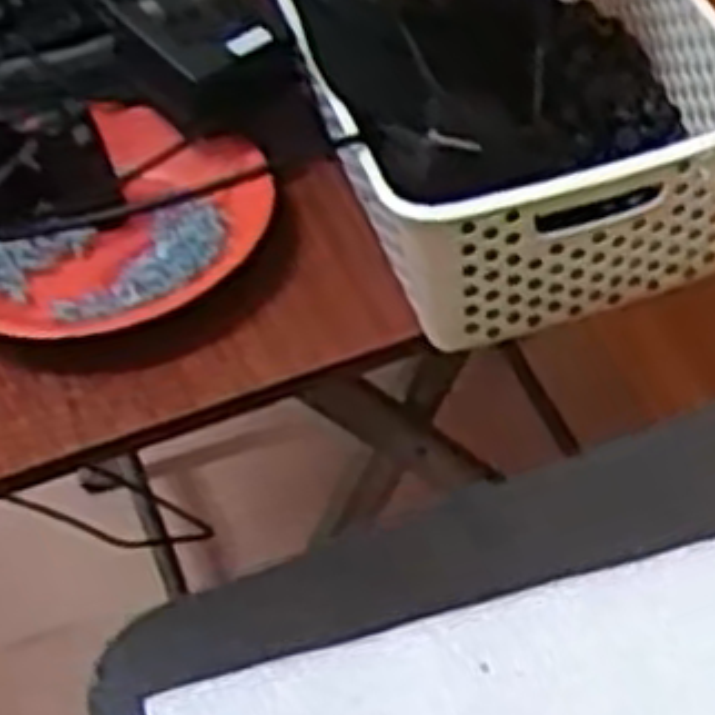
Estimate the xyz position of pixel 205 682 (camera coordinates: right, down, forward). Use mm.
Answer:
(-43, 91, 430)

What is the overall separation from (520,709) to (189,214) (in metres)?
0.554

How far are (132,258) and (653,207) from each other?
31.1 centimetres

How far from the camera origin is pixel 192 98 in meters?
0.946

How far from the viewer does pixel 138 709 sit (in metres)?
0.427

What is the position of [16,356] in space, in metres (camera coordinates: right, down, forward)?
(-0.186, 0.001, 0.871)

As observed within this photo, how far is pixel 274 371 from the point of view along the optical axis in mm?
835

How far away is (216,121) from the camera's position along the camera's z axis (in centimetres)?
94.1

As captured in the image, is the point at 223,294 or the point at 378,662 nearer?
the point at 378,662

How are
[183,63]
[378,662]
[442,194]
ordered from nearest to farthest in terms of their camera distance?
[378,662] < [442,194] < [183,63]

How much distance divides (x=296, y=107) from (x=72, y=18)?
185 millimetres

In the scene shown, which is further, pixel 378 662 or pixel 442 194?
pixel 442 194

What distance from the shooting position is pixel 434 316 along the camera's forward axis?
81.6 cm

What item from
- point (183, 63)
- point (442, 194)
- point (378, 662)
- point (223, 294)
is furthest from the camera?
point (183, 63)

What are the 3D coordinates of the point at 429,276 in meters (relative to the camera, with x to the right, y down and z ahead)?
(0.037, -0.041, 0.790)

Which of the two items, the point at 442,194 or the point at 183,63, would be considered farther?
the point at 183,63

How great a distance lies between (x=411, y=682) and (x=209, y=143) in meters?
0.562

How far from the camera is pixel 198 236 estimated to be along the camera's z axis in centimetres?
91.7

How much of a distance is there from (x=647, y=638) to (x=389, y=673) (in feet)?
0.245

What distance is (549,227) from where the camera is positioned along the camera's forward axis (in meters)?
0.768

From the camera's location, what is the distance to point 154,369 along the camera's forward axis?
84.4 centimetres

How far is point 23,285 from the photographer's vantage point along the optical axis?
909 millimetres
